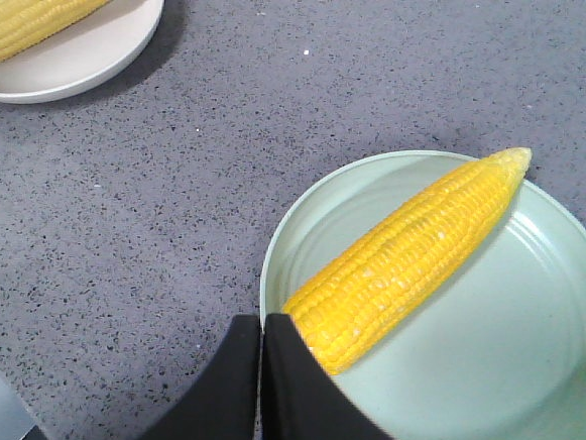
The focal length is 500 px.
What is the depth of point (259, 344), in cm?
10.1
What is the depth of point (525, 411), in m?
0.265
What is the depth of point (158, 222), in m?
0.331
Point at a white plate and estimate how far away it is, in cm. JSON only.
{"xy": [477, 380], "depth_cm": 27.4}
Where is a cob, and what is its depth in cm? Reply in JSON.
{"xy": [356, 300], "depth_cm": 24.9}
